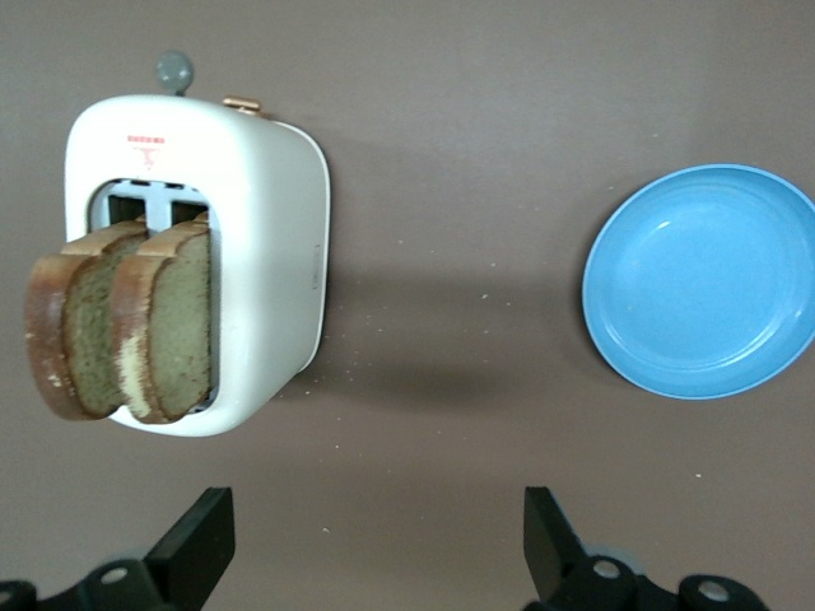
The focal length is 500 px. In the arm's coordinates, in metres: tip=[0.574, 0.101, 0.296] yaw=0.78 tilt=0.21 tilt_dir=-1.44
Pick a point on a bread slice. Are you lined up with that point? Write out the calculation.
Bread slice: pixel (69, 344)
Where the gripper would land: (441, 295)
Gap right in the image ≈ -0.177 m
Gap up in the image ≈ 0.026 m (as if seen from straight overhead; perspective puts the point's pixel below the landing spot)
Image right, in the arm's axes = (cos(yaw), sin(yaw)) = (cos(0.78), sin(0.78)) = (0.711, 0.703)
Image up, in the arm's axes = (-sin(yaw), cos(yaw)) = (-0.703, 0.711)
Move = gap right × image right + gap up × image up = -0.177 × (0.711, 0.703) + 0.026 × (-0.703, 0.711) = (-0.144, -0.106) m
Goal = tip + move = (0.574, 0.101) + (-0.144, -0.106) = (0.430, -0.005) m
Distance to move = √((-0.144)² + (-0.106)²) = 0.179 m
Lined up (within 0.02 m)? 0.179 ≥ 0.02, so no
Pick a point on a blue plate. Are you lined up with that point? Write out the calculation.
Blue plate: pixel (701, 276)
Where the gripper would land: (441, 295)
Gap right in the image ≈ 0.223 m
Gap up in the image ≈ 0.018 m
Image right, in the arm's axes = (cos(yaw), sin(yaw)) = (cos(0.78), sin(0.78)) = (0.711, 0.703)
Image up, in the arm's axes = (-sin(yaw), cos(yaw)) = (-0.703, 0.711)
Move = gap right × image right + gap up × image up = 0.223 × (0.711, 0.703) + 0.018 × (-0.703, 0.711) = (0.146, 0.170) m
Goal = tip + move = (0.574, 0.101) + (0.146, 0.170) = (0.720, 0.271) m
Distance to move = √(0.146² + 0.170²) = 0.224 m
Lined up (within 0.02 m)? 0.224 ≥ 0.02, so no
